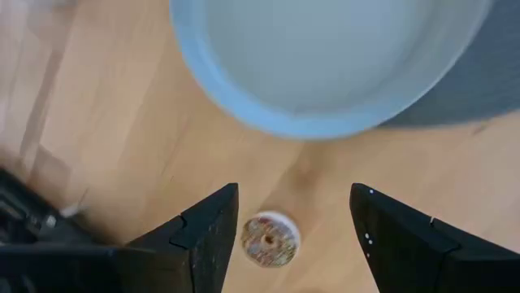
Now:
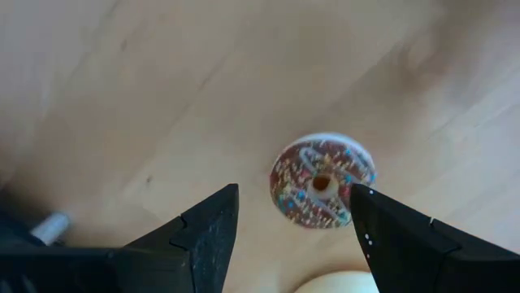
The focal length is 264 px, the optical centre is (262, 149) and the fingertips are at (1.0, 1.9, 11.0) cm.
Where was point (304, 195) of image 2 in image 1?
[258, 246]
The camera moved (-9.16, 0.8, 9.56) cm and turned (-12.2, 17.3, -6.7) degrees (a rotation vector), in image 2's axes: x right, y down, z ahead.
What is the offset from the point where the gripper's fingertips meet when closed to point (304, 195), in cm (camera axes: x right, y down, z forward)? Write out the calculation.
In image 1: (258, 246)
Lens distortion: small
Corrected for the turn = (258, 246) rotated by (12.2, -17.3, 6.7) degrees = (169, 183)
Disparity in x = 169 − 304 = -135 px
Pixels from centre = 169 − 262 = -93 px
Depth = (focal length × move right − pixels from centre × move ahead) ÷ disparity = (264 × (-9.16) − (-93) × 9.56) ÷ (-135) = (-2418.24 − (-889.08)) ÷ (-135) = -1529.16 ÷ (-135) = 11.3 cm
Right of the camera = (x − centre x) × depth ÷ focal length = (304 − 262) × 11.3 ÷ 264 = 1.8 cm
Down from the camera = (y − centre y) × depth ÷ focal length = (195 − 149) × 11.3 ÷ 264 = 2.0 cm
From the fingertips = (right, down, depth) − fingertips = (1.8, 2.0, 11.3) − (1.0, 1.9, 11.0) = (0.8, 0.1, 0.3) cm
Would closing now pinch that exact spot? yes
